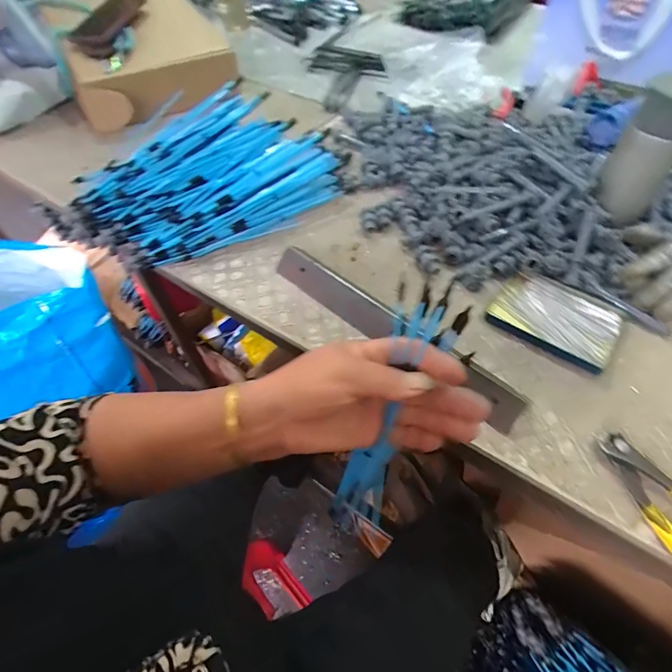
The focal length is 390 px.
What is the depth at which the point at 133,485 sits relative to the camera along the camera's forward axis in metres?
0.306

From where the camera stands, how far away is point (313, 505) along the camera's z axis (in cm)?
100.6

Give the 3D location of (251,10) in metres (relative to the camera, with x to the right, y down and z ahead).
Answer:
(-0.207, -0.791, 0.943)

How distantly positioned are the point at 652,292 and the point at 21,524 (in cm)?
59.0

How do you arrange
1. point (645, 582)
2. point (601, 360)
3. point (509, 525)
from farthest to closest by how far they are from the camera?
point (509, 525), point (645, 582), point (601, 360)

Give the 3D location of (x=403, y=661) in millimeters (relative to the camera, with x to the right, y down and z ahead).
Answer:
(61, 296, 352)

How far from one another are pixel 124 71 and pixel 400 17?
71.1 cm

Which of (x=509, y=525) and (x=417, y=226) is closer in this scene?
(x=417, y=226)

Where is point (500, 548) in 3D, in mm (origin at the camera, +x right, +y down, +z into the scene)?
(334, 432, 789)

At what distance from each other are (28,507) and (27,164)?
0.660 meters

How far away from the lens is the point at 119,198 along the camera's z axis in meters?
0.486

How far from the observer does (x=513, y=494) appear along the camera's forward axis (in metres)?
0.697

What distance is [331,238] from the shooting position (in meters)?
0.538

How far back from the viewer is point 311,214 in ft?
1.793

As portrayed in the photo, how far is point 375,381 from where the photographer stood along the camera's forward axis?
0.802 ft

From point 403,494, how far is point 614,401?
658 mm

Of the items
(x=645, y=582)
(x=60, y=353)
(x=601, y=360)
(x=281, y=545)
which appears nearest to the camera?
(x=601, y=360)

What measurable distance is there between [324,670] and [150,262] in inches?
18.36

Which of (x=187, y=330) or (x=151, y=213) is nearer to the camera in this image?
(x=151, y=213)

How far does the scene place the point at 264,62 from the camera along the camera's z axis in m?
0.899

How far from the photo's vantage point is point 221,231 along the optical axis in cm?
49.4

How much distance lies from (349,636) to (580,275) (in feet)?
1.485

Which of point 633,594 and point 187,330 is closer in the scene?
point 633,594
